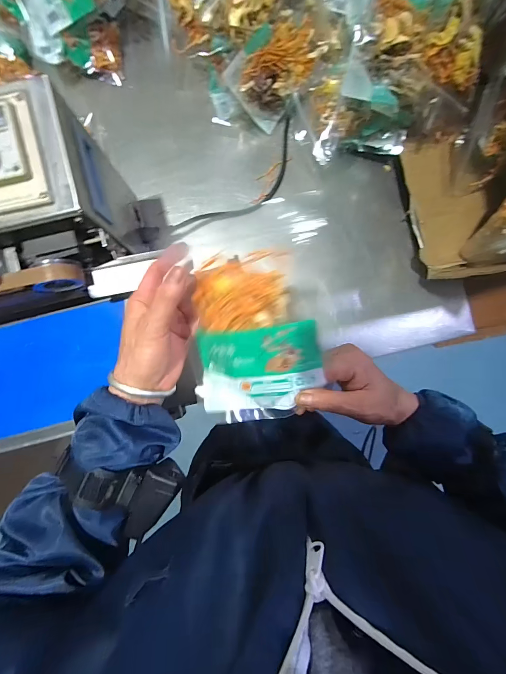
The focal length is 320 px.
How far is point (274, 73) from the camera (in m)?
0.474
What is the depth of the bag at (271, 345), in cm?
28.9
